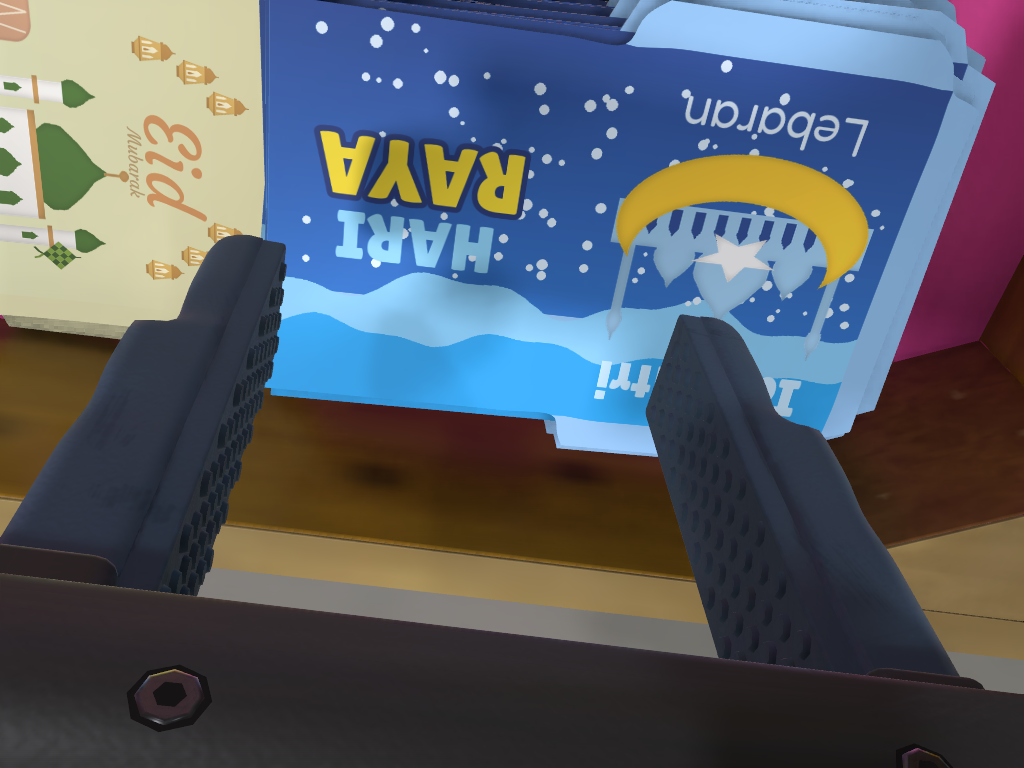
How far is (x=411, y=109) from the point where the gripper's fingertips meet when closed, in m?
0.056

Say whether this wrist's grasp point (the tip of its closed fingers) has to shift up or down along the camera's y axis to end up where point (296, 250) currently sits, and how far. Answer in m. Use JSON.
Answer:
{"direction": "up", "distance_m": 0.020}

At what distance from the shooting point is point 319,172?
18.9 centimetres

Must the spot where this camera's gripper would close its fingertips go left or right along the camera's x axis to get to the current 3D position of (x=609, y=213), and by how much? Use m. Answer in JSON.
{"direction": "right", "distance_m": 0.026}

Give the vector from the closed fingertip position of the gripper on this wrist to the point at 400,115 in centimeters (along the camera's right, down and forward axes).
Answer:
(-1.6, -4.4, 3.1)

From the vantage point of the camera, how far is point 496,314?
0.681 ft

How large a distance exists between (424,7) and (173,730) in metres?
0.149

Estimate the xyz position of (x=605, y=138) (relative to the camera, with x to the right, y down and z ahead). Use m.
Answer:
(0.019, -0.049, 0.188)

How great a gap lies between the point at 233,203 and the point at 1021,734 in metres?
0.216

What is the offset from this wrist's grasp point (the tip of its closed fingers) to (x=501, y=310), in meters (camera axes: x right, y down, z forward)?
(0.003, -0.008, 0.055)

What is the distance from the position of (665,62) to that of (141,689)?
6.12 inches

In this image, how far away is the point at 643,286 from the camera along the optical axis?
0.206 m

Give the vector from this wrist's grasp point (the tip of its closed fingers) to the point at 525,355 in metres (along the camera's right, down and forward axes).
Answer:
(0.009, 0.002, 0.061)

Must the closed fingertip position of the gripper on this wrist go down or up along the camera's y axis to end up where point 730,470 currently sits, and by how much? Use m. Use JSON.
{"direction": "down", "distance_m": 0.019}

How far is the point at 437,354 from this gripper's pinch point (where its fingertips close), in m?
0.060

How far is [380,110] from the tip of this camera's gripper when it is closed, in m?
0.057

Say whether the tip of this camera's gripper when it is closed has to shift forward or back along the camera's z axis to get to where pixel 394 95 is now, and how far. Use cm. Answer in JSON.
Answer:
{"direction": "forward", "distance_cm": 2.9}

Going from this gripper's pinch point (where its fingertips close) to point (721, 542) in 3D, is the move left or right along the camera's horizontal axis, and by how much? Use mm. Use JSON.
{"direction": "right", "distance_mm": 32}

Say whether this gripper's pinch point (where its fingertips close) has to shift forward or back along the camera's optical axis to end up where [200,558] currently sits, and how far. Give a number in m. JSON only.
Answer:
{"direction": "back", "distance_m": 0.048}

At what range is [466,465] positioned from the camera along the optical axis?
0.254m
